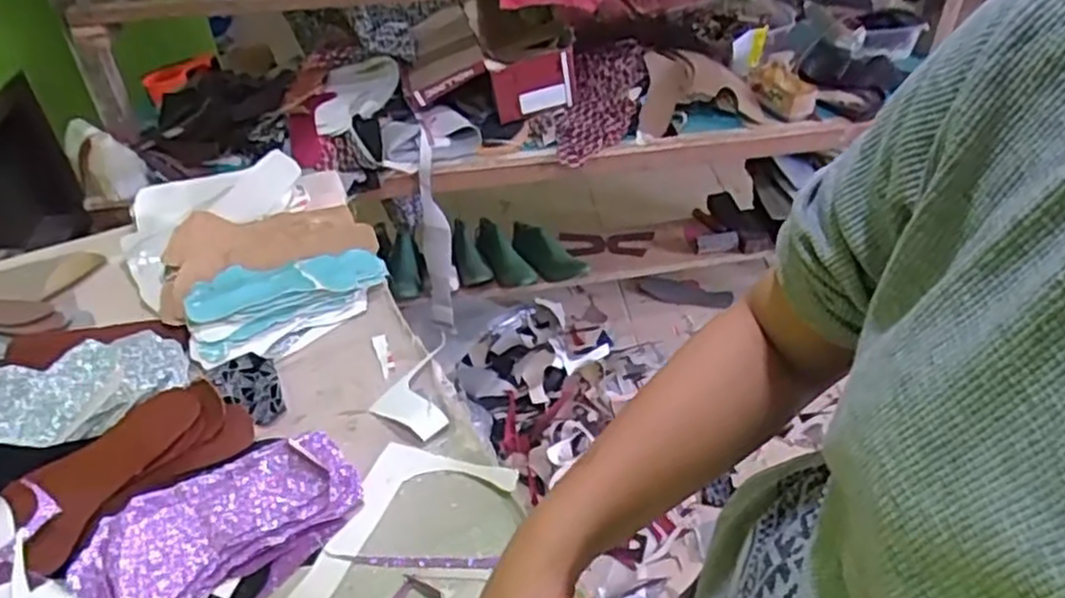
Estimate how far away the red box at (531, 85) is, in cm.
128.6
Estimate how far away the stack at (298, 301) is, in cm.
78.3
